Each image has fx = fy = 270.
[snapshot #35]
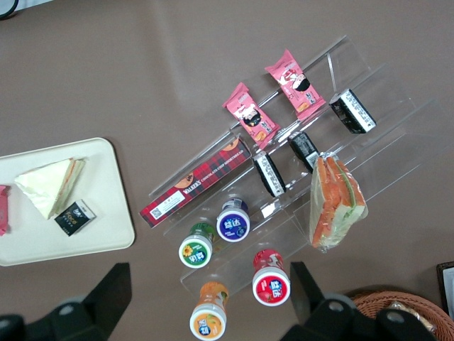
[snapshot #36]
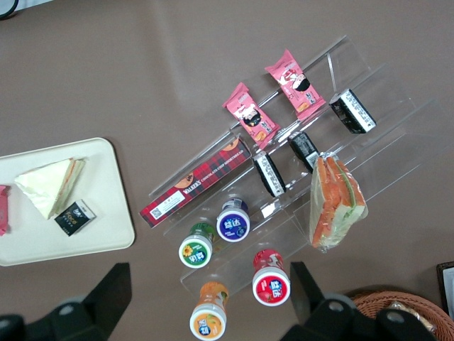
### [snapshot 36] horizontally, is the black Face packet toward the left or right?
left

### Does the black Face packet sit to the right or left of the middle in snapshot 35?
left

